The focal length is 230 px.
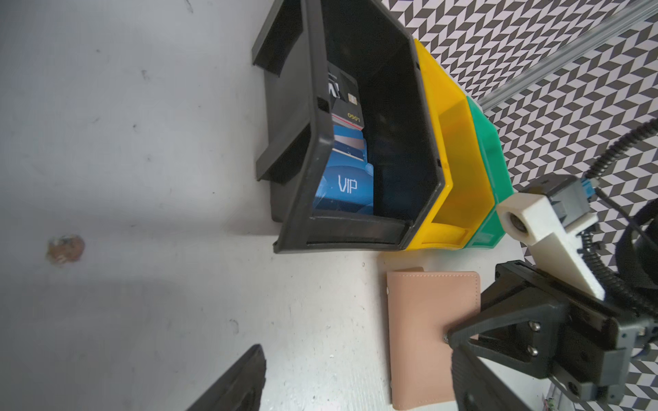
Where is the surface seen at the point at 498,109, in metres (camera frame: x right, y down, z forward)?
(0.479, -0.317, 0.721)

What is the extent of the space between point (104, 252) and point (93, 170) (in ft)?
0.126

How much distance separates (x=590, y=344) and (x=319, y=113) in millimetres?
224

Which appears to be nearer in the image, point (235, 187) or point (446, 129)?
point (235, 187)

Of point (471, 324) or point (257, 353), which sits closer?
point (257, 353)

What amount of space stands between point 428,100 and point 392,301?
168mm

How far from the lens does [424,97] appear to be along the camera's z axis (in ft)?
0.660

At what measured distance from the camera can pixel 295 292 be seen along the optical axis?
16.4 cm

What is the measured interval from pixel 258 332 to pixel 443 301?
141mm

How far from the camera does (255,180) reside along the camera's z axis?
165mm

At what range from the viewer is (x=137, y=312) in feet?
0.358

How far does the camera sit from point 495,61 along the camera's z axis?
604mm

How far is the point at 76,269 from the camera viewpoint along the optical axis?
10.0cm

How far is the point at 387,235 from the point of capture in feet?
0.622

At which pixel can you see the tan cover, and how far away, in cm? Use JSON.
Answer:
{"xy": [427, 320], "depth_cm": 18.8}

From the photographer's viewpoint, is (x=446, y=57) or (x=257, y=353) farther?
(x=446, y=57)

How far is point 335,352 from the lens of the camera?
0.566ft

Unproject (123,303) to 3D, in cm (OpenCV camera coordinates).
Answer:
(-10.3, 3.7, 10.7)
